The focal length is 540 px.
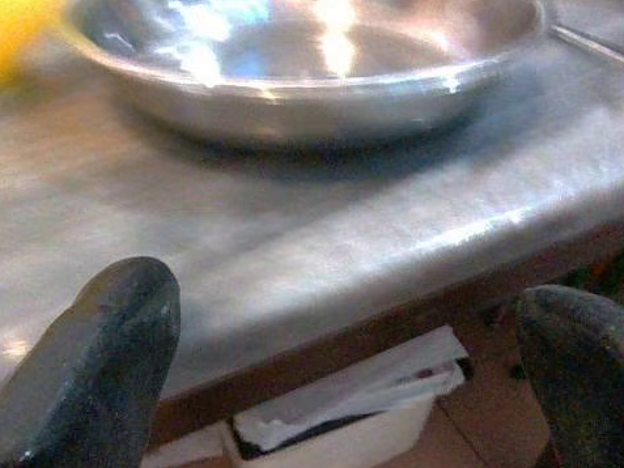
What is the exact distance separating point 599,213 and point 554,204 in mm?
18

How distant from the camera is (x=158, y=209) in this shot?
5.96 inches

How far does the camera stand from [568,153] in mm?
171

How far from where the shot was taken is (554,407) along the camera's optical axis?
86mm

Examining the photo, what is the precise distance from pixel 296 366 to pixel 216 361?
0.073 ft

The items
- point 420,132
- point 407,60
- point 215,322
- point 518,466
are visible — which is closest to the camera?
point 215,322

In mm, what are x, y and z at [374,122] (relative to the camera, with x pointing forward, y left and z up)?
(147, -17, 30)

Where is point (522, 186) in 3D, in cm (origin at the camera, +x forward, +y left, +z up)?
(15.8, -6.2, 1.4)

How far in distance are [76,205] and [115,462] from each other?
101 mm

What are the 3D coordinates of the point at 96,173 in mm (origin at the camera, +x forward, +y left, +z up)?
(166, 67, 19)

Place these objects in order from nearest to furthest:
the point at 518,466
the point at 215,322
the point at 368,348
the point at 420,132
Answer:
1. the point at 215,322
2. the point at 368,348
3. the point at 420,132
4. the point at 518,466

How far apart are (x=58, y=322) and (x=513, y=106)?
17.3cm

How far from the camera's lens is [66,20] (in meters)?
0.176

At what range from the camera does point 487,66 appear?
149 millimetres

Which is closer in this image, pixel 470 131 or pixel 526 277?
pixel 526 277

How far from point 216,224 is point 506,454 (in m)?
0.837

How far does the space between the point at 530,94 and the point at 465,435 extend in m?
0.771

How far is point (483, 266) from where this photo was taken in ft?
0.479

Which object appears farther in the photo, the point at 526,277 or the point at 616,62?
the point at 616,62

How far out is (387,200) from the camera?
0.153 meters

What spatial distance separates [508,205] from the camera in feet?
0.497

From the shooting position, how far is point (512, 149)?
173mm

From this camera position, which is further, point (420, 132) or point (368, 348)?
point (420, 132)
